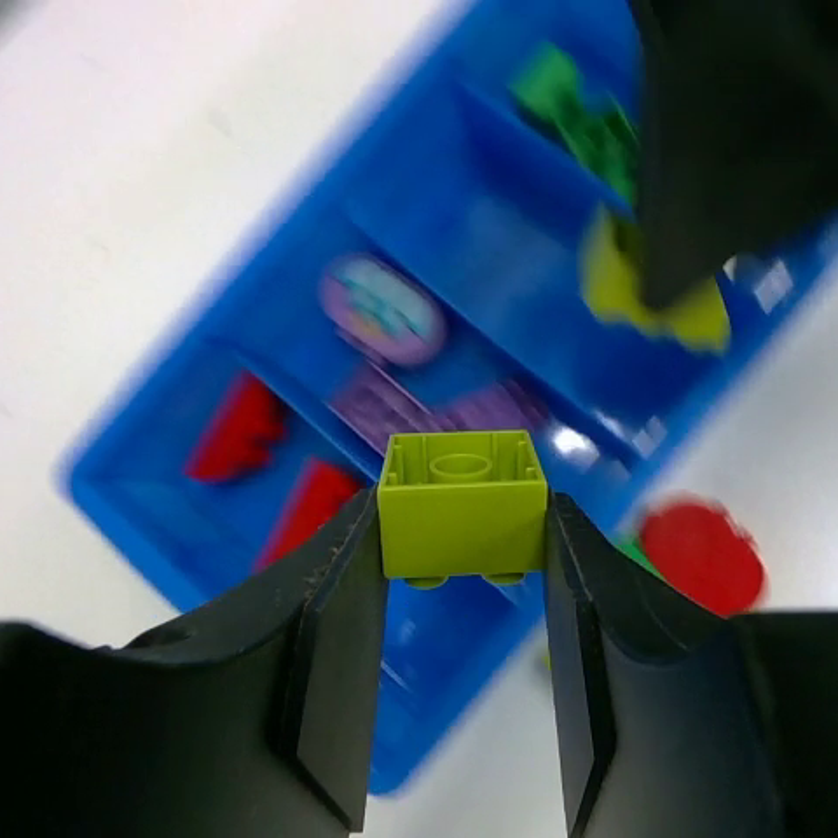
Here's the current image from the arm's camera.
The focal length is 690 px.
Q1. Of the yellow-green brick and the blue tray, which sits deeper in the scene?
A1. The blue tray.

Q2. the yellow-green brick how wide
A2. 31 mm.

